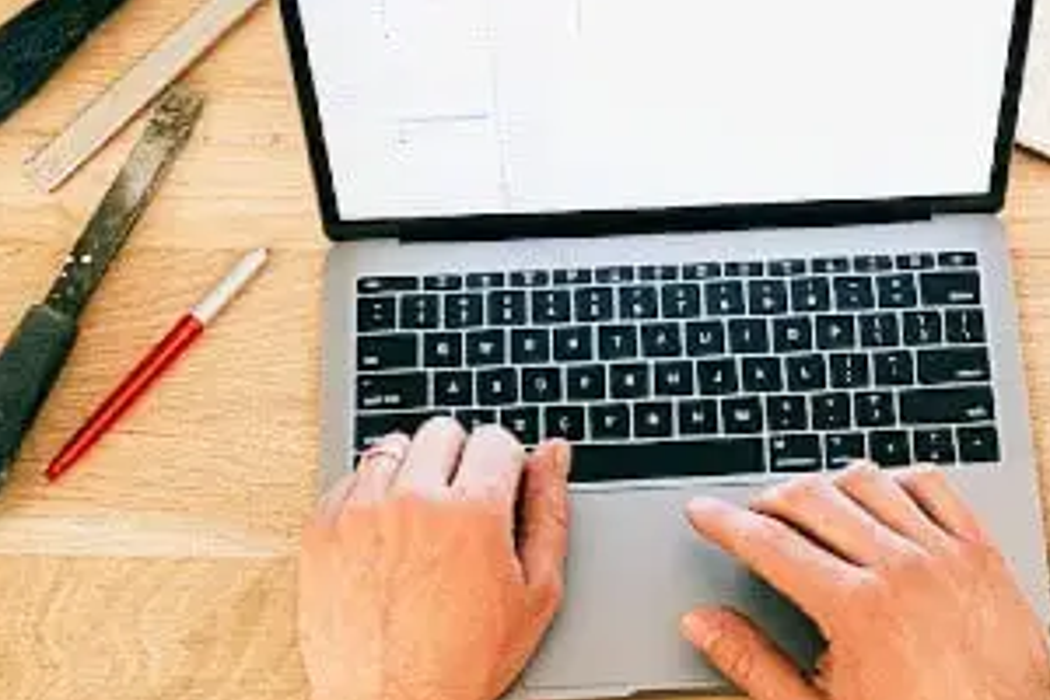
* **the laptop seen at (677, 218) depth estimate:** 1172 mm
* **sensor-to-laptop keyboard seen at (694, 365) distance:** 1152 mm
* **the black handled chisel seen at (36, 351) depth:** 1138 mm
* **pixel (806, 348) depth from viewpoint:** 1155 mm
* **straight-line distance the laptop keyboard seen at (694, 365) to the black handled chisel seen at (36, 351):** 274 mm
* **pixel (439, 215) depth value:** 1166 mm
